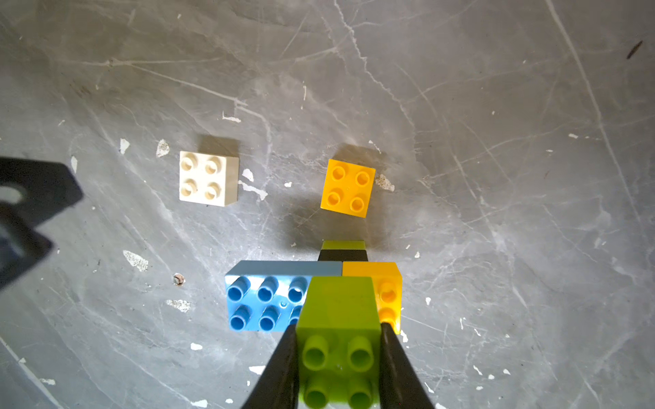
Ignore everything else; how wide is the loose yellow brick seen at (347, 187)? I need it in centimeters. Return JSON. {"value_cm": 2.8}
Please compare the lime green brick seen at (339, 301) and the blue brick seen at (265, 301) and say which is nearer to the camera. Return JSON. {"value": "lime green brick"}
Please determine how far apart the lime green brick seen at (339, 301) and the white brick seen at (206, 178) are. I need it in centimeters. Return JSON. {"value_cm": 10.8}
